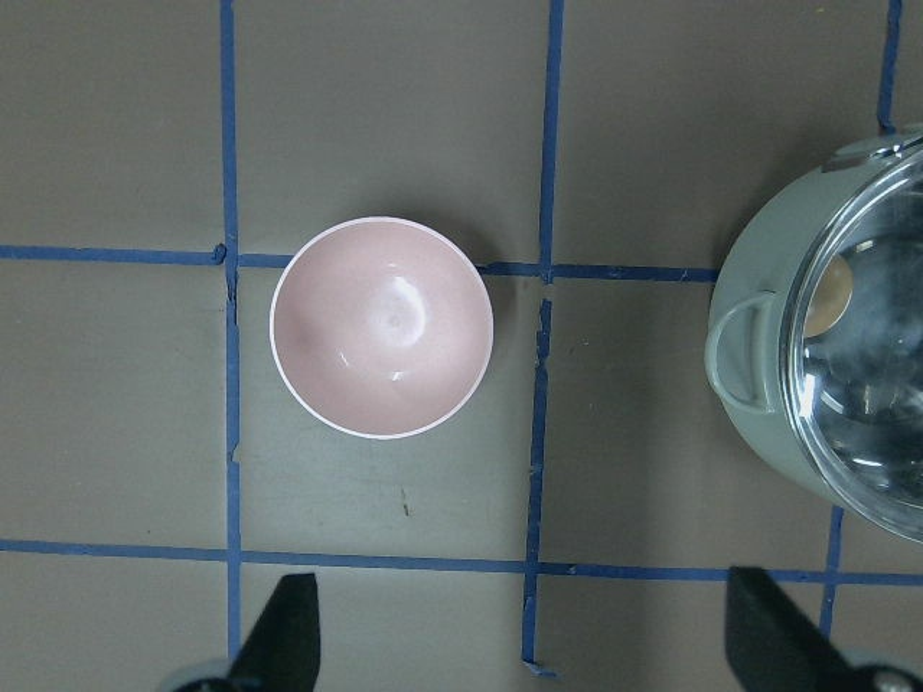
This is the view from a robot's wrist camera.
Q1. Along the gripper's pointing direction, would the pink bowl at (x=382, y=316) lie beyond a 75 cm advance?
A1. no

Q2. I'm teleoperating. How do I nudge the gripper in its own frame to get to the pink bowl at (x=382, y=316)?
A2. Move the gripper 7.7 cm left, 4.2 cm up and 35.1 cm forward.

